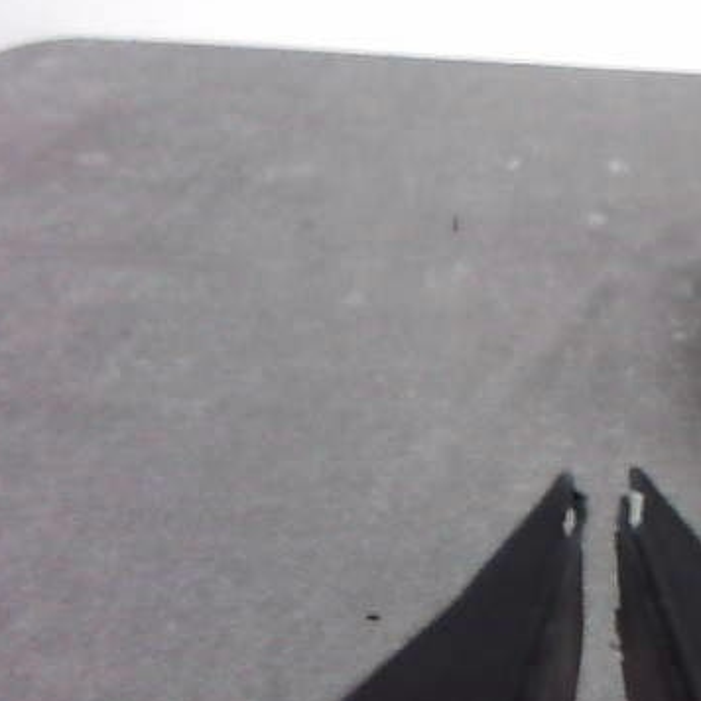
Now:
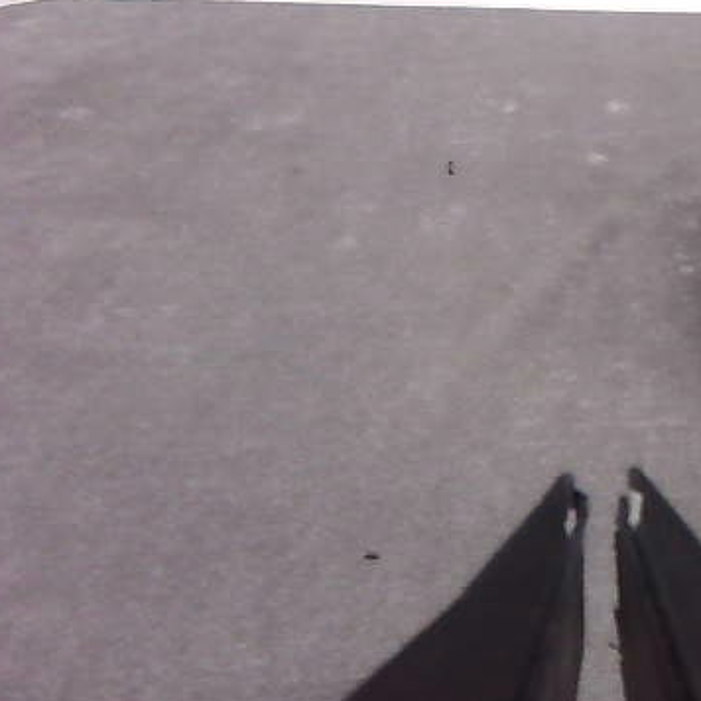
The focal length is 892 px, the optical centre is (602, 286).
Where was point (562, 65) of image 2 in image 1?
[565, 123]
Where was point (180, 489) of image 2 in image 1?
[192, 544]
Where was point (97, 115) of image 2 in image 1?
[115, 161]
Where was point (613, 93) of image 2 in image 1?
[614, 153]
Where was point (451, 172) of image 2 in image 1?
[457, 229]
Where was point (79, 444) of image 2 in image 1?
[97, 496]
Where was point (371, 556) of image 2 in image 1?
[372, 617]
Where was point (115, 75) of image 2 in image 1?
[133, 120]
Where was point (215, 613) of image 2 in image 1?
[224, 669]
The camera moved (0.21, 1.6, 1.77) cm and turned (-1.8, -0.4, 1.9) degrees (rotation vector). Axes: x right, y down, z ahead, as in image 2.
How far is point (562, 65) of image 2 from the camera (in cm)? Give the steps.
In image 1: (565, 123)
Lens distortion: small
Without the rotation = (565, 123) rotated by (1.8, 0.4, -1.9) degrees = (565, 95)
Parallax in y = 95 - 65 = 30 px
Pixels from centre = 95 - 286 = -191 px
Depth = (focal length · move down - pixels from centre · move ahead) / parallax = (892 · 1.6 - (-191) · 1.77) / 30 = (1427.2 - (-338.07)) / 30 = 1765.27 / 30 = 58.8 cm
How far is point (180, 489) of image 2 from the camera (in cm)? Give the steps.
In image 1: (192, 544)
Lens distortion: small
Without the rotation = (192, 544) rotated by (1.8, 0.4, -1.9) degrees = (211, 526)
Parallax in y = 526 - 489 = 37 px
Pixels from centre = 526 - 286 = 240 px
Depth = (focal length · move down - pixels from centre · move ahead) / parallax = (892 · 1.6 - 240 · 1.77) / 37 = (1427.2 - 424.8) / 37 = 1002.4 / 37 = 27.1 cm
